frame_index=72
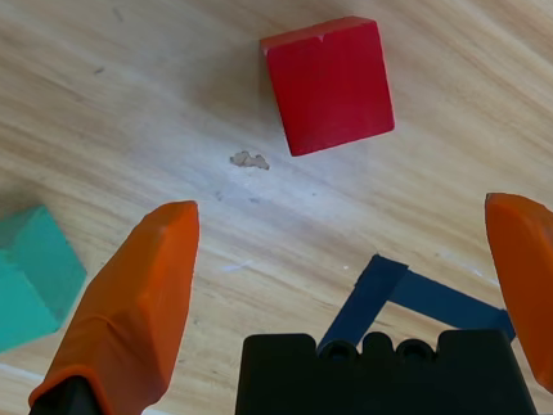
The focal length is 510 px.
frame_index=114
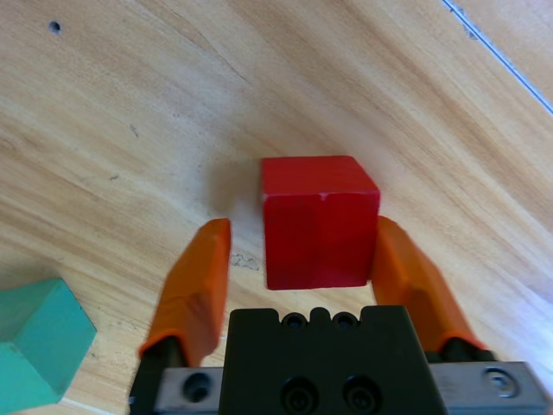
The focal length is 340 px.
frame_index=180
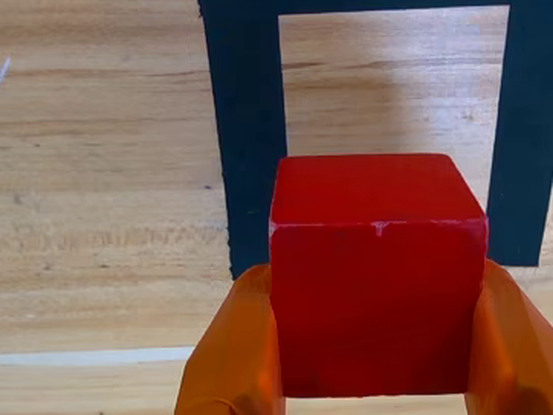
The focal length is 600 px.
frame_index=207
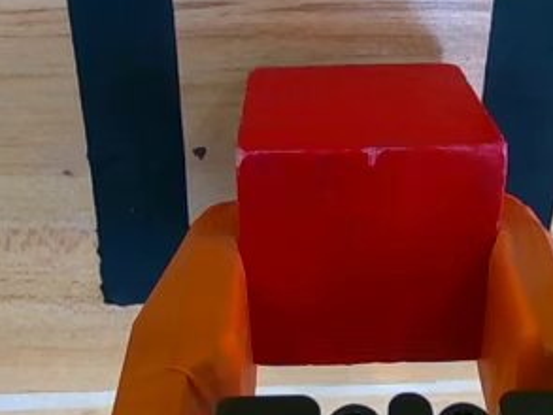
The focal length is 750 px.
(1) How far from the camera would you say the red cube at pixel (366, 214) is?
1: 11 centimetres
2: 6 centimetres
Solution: 1
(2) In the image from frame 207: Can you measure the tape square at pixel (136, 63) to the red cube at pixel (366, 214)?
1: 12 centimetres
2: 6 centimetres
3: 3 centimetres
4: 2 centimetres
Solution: 2
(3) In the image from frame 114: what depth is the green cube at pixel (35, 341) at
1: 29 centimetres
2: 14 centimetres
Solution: 2
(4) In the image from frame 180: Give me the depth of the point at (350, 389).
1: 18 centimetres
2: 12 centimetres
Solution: 2
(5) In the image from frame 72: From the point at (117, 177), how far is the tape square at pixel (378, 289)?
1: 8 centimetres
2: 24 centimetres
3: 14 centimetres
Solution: 3
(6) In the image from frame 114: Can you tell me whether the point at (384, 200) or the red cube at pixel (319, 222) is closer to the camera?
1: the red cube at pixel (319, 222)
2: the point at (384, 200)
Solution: 1
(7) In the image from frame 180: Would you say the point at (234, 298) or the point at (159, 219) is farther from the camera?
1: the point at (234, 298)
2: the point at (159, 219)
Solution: 2
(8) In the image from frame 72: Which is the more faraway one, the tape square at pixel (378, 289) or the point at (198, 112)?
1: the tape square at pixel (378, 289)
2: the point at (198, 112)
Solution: 1
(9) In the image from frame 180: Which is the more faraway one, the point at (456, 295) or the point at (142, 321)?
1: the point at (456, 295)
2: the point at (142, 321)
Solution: 2
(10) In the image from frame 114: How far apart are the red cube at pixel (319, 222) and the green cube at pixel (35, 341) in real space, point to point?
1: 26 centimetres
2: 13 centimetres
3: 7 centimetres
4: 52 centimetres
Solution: 2
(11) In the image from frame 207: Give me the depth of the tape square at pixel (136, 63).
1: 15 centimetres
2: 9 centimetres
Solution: 1
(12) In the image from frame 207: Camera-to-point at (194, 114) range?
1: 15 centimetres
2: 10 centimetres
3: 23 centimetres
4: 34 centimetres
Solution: 1
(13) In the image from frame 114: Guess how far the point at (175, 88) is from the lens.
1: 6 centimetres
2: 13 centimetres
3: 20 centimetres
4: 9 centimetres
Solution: 2
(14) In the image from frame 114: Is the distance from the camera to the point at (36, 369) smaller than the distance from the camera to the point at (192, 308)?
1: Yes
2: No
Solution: 2
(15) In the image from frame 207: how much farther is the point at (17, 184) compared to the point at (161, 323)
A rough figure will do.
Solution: 5 centimetres.
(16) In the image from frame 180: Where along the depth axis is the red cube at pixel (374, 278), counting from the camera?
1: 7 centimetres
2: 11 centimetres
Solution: 2
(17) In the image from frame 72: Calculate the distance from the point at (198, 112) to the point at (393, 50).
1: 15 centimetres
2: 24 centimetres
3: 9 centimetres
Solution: 3
